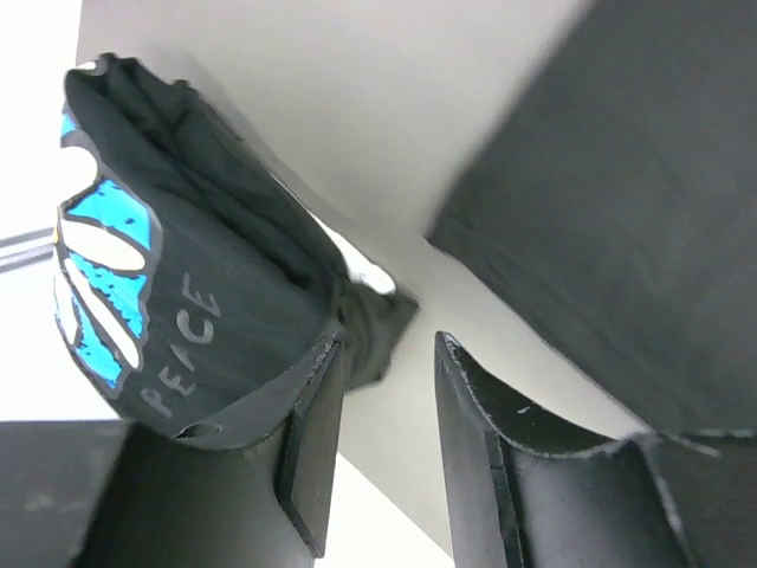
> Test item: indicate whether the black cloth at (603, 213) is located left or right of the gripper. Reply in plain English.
Horizontally, the black cloth at (603, 213) is offset from the gripper to the right.
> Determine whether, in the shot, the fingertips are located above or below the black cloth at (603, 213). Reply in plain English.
In the shot, the fingertips are below the black cloth at (603, 213).
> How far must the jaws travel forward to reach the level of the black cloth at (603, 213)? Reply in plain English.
Counting only the direction the gripper points, the black cloth at (603, 213) is ahead of the jaw tips by 82 millimeters.
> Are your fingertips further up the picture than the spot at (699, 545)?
Yes.
